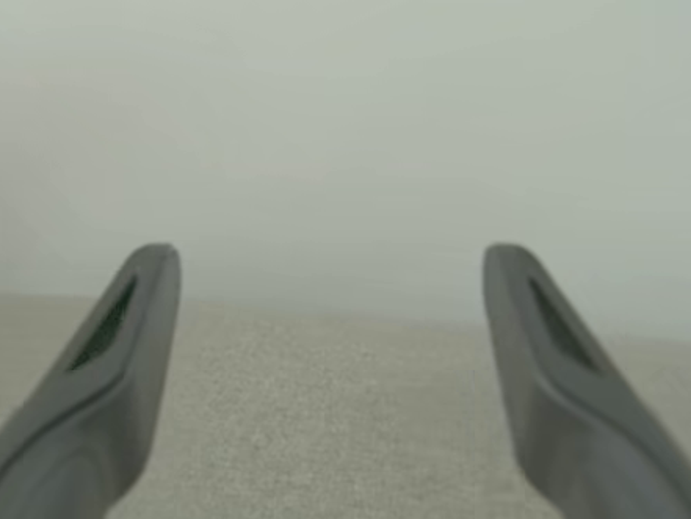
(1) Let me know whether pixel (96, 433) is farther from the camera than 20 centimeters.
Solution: No
